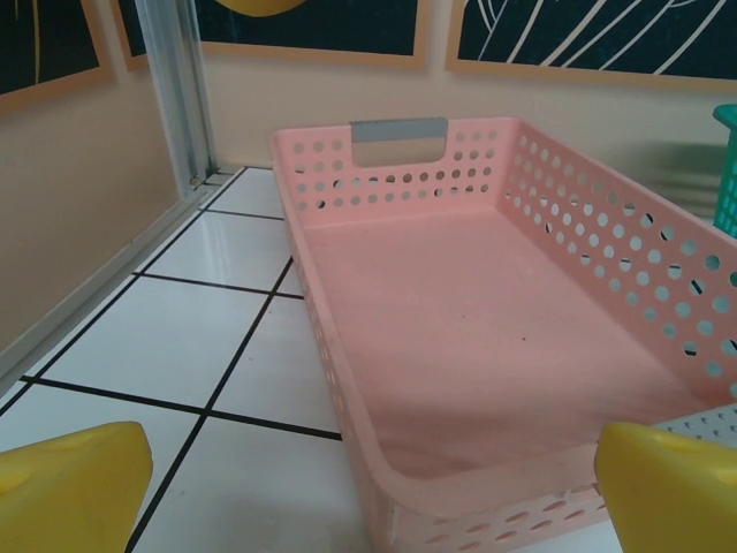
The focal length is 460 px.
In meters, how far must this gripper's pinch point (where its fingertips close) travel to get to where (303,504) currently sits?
0.122

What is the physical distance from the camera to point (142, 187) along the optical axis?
0.428 m

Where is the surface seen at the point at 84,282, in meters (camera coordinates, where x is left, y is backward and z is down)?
(0.203, -0.325, 0.003)

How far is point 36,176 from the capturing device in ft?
1.051

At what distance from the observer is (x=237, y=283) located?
0.323 m

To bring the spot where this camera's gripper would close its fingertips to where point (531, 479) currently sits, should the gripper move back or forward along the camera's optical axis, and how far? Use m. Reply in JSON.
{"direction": "forward", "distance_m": 0.026}

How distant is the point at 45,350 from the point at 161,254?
10.7cm

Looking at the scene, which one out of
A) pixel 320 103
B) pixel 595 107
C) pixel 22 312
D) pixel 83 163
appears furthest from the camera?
pixel 320 103

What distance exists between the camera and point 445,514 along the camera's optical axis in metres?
0.113

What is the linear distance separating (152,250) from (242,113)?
20.6cm

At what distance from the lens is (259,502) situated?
7.66 inches

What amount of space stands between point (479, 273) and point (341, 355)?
7.90 inches

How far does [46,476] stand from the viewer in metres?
0.070

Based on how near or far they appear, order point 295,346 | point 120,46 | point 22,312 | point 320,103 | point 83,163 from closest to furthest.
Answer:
point 295,346 → point 22,312 → point 83,163 → point 120,46 → point 320,103

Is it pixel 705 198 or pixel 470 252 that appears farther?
pixel 705 198

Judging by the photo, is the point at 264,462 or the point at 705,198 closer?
the point at 264,462

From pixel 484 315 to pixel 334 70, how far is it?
0.978 feet

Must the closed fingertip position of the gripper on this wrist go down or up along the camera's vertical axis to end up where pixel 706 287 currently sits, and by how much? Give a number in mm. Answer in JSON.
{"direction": "up", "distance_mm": 30}

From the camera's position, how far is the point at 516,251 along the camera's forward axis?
35.5cm

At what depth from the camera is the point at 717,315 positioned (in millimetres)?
231

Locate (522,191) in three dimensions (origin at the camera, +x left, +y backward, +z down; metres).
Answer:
(-0.127, -0.371, -0.071)

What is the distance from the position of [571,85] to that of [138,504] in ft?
1.514

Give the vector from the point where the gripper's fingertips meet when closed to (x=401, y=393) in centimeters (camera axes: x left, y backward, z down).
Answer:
(-1.7, -14.6, 2.6)

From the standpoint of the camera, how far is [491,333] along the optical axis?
0.915 ft

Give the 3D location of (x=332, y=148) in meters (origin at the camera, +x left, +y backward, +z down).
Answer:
(0.026, -0.345, -0.099)

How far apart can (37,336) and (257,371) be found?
140 mm

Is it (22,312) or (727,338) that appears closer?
(727,338)
